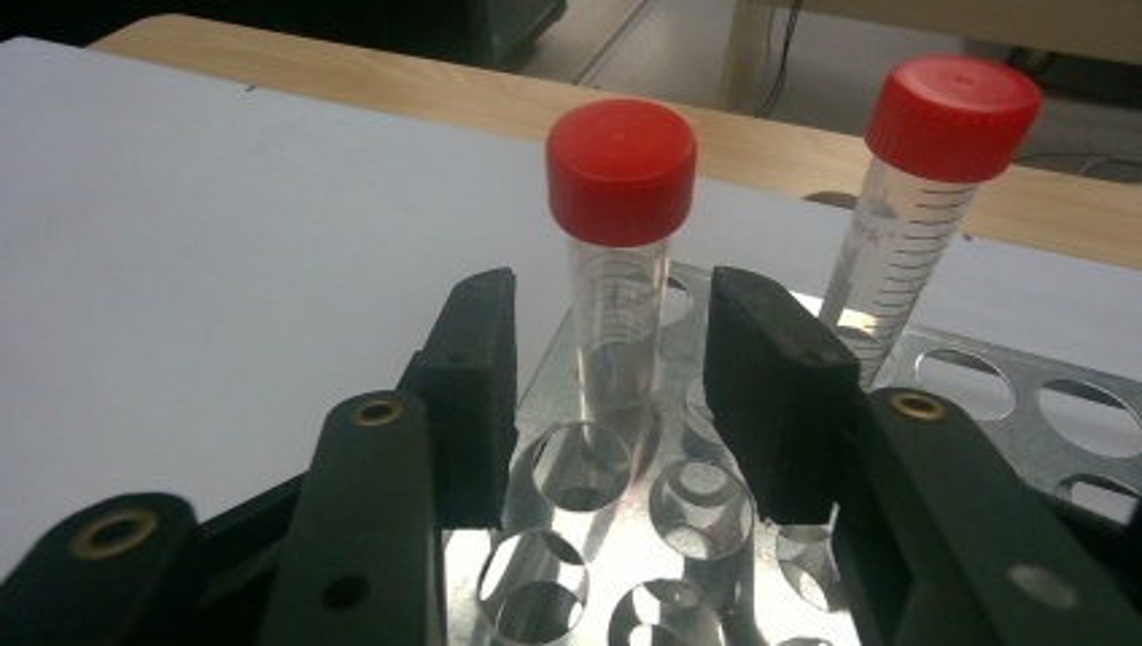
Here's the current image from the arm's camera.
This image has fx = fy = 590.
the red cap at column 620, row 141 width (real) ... 0.8 inches.
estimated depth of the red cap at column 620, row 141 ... 3.1 inches.
